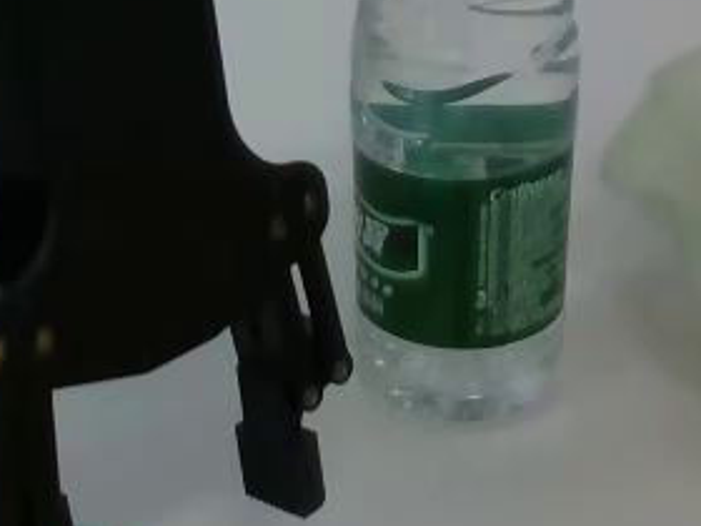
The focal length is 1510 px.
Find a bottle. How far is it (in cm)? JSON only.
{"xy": [464, 51], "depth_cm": 38.3}
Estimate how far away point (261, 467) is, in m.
0.362
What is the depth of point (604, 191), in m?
0.548
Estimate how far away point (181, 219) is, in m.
0.294
